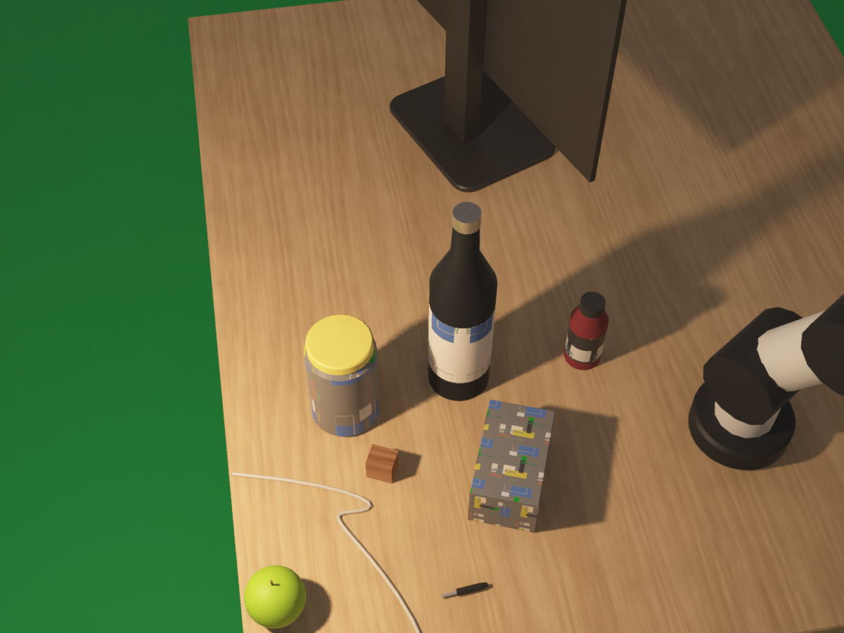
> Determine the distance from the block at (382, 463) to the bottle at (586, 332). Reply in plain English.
The actual distance between the block at (382, 463) and the bottle at (586, 332) is close to 1.0 feet.
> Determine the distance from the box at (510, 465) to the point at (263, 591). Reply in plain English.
The actual distance between the box at (510, 465) and the point at (263, 591) is close to 1.0 feet.
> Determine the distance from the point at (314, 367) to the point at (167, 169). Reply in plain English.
The actual distance between the point at (314, 367) and the point at (167, 169) is close to 5.7 feet.
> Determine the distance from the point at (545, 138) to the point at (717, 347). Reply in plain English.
The actual distance between the point at (545, 138) and the point at (717, 347) is close to 1.3 feet.
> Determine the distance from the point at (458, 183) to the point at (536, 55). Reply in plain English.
The actual distance between the point at (458, 183) and the point at (536, 55) is close to 0.8 feet.
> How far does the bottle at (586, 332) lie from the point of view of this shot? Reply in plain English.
The depth of the bottle at (586, 332) is 4.5 feet.
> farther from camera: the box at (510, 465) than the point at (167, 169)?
no
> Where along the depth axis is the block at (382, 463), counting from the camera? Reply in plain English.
The block at (382, 463) is at a depth of 4.4 feet.
